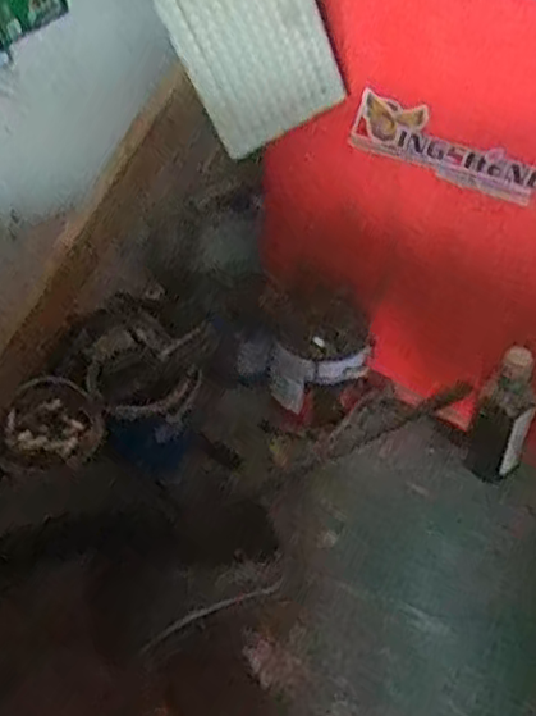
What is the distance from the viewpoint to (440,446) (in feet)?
4.492

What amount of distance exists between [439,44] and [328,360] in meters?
0.496

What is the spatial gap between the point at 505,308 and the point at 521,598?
0.570 metres

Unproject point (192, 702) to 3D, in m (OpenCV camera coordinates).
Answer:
(-0.093, 0.423, 1.015)

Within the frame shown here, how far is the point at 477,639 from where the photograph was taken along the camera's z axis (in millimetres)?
1146

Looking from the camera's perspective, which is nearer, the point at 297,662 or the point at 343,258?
the point at 297,662

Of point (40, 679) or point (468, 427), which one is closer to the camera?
point (40, 679)

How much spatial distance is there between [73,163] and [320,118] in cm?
38.3

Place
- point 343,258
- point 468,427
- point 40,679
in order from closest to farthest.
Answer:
1. point 40,679
2. point 468,427
3. point 343,258

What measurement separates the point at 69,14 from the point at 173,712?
0.921m

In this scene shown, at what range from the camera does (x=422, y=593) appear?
3.930 feet

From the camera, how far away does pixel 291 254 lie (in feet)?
5.009

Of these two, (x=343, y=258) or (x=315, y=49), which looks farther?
(x=343, y=258)

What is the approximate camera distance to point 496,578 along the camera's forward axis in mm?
1205

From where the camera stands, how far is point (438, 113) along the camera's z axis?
1.357m

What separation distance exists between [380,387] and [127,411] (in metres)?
0.459

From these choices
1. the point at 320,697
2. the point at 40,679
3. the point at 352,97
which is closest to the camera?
the point at 40,679

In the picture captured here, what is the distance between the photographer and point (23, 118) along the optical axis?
1.120m

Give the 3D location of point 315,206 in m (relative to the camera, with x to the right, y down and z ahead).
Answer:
(0.083, -0.265, 1.423)

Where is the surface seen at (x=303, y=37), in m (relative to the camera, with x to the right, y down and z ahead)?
(0.050, -0.447, 1.126)

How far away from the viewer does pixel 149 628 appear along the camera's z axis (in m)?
1.001

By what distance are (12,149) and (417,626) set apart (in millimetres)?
884

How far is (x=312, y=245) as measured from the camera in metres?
1.517
